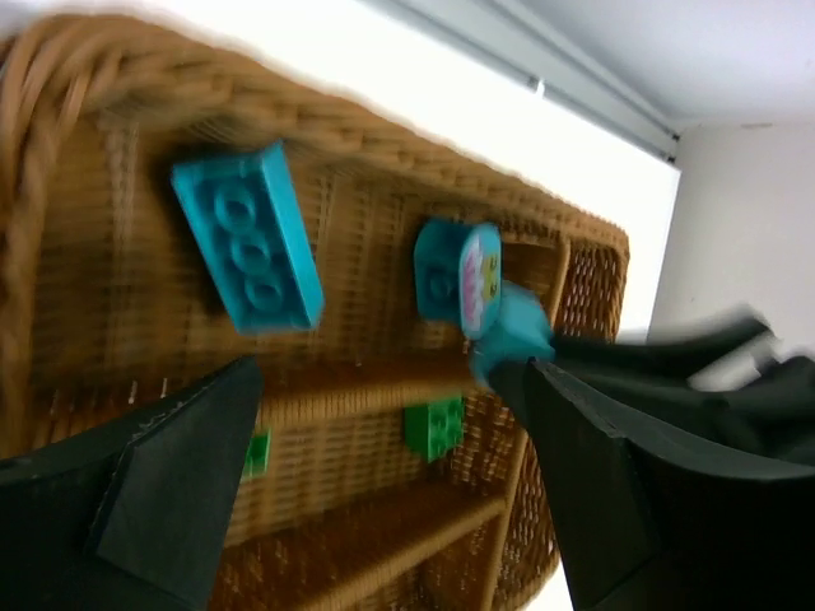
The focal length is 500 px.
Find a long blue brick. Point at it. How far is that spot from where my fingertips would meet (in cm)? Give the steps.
Where the fingertips would meet: at (389, 368), depth ~ 14.9 cm
Long blue brick: at (248, 236), depth ~ 16.5 cm
Ahead = object depth - fingertip depth = 16.5 - 14.9 = 1.6 cm
Right of the fingertips ~ -4.7 cm
Down from the fingertips ~ -4.2 cm
Total distance = sqrt(ahead**2 + right**2 + down**2) = sqrt(1.6**2 + (-4.7)**2 + (-4.2)**2) = 6.5 cm
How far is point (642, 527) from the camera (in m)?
0.074
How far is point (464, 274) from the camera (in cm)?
25.3
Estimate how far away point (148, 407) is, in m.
0.103
